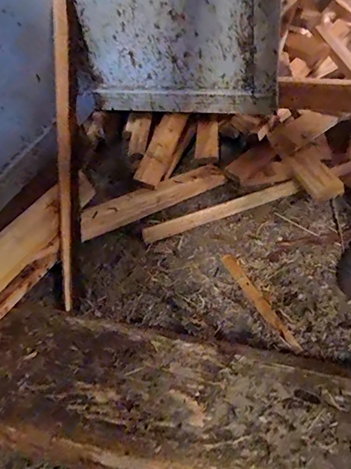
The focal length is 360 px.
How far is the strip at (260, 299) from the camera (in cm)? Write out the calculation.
Opposite edges: (224, 255), (296, 352)
Physical size ≈ 17.2 cm
Size in the image = sqrt((296 - 224)^2 + (352 - 255)^2) = 121 px
Distance from the camera = focal length * physical size / size in the image = 360 * 17.2 / 121 = 51.2 cm
